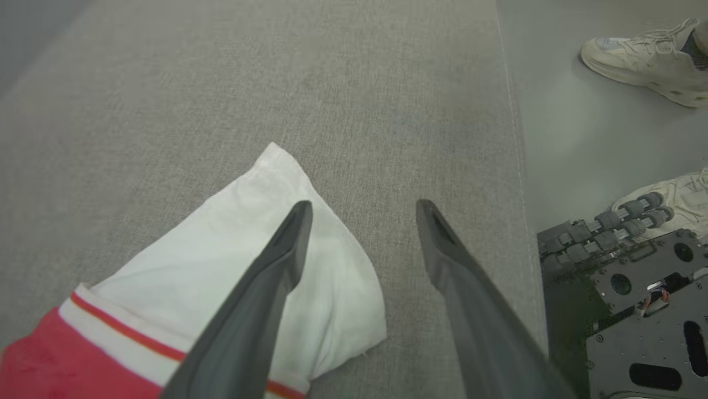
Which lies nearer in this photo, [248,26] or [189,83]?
[189,83]

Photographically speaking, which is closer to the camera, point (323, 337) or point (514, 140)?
point (323, 337)

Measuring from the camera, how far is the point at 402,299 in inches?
5.54

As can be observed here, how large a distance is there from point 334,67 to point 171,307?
0.20 metres

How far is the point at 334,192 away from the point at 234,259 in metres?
0.07

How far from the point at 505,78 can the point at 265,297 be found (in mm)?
251

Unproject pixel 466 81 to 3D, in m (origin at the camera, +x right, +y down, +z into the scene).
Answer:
(0.095, -0.091, 0.223)

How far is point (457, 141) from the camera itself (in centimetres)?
19.5

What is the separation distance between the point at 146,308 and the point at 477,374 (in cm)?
14.8

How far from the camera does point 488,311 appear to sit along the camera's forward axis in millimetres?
63

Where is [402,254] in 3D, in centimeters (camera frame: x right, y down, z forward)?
(2.8, 3.6, 15.2)

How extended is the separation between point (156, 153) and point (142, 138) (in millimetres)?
20

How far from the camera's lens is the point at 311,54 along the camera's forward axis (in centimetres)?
22.7

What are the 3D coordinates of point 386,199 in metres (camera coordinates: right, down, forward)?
(0.021, 0.006, 0.167)

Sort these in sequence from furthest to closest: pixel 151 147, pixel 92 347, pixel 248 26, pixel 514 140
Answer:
pixel 248 26 > pixel 514 140 > pixel 151 147 > pixel 92 347

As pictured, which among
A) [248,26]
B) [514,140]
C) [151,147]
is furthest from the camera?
[248,26]

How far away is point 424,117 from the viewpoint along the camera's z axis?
20.1 cm

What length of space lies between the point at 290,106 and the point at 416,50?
126 mm

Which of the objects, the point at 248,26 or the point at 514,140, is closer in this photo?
the point at 514,140

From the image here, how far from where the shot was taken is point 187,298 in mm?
131

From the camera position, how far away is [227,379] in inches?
2.05

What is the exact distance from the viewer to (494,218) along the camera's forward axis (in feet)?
0.56

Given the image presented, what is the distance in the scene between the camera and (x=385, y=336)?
131 mm
